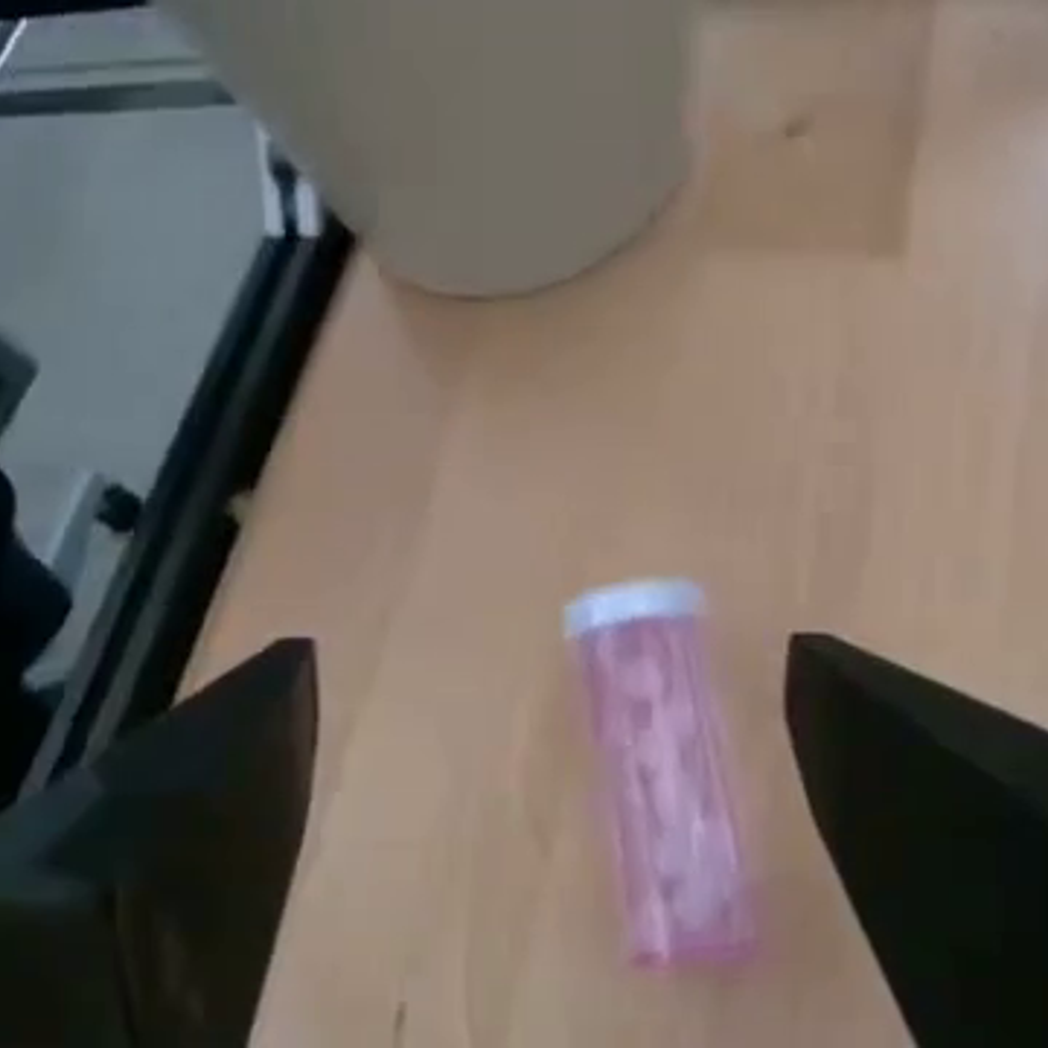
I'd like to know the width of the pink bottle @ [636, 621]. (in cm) Approximately 2.2 centimetres.
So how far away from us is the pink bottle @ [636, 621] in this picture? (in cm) The camera is 18.2 centimetres from the pink bottle @ [636, 621].
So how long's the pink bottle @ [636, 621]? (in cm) It's 6.8 centimetres long.
